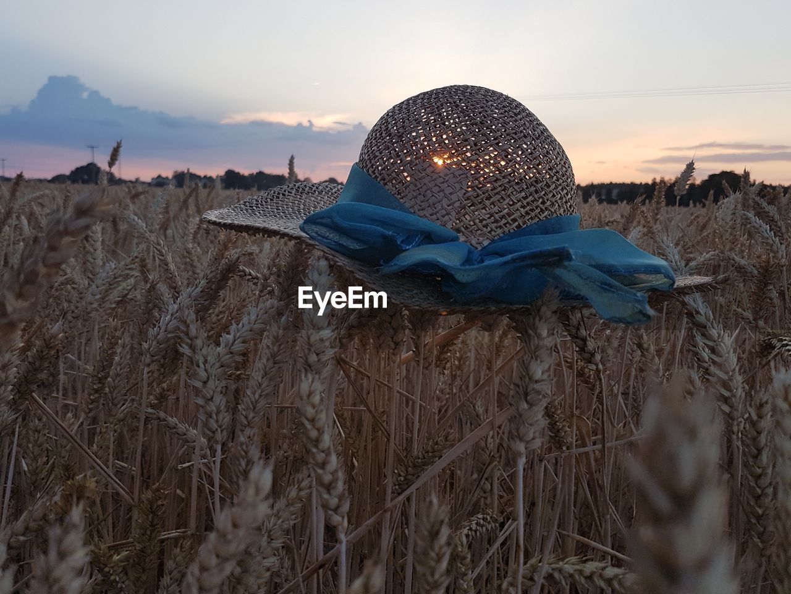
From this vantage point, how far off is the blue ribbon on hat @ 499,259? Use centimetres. 53.1
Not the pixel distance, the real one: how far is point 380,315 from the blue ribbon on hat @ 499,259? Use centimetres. 12.3
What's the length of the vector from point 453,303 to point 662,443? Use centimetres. 27.7
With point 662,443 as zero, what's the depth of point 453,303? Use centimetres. 26.6
